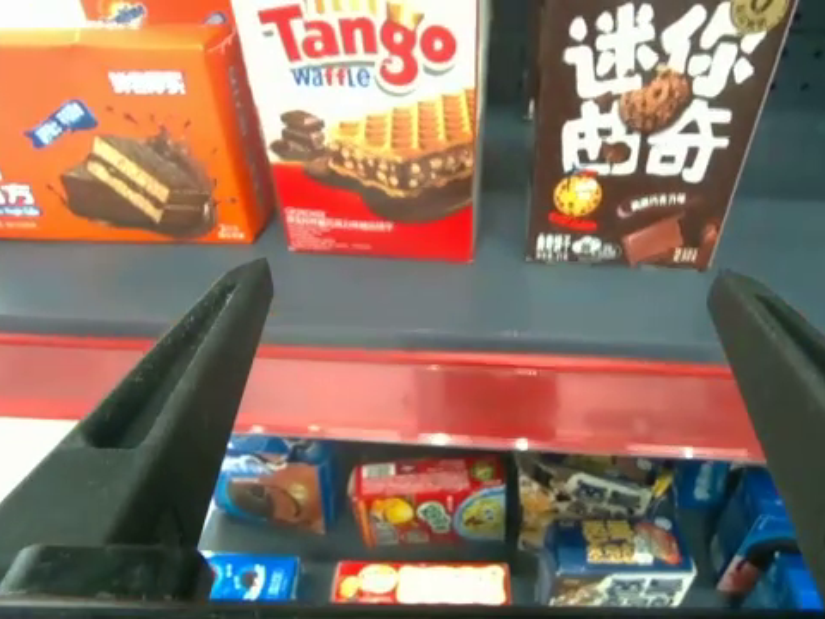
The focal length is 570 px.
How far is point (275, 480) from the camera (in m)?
0.537
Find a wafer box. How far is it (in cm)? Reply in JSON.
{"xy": [363, 66], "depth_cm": 21.6}
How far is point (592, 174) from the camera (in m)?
0.242
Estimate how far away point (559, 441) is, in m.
0.238
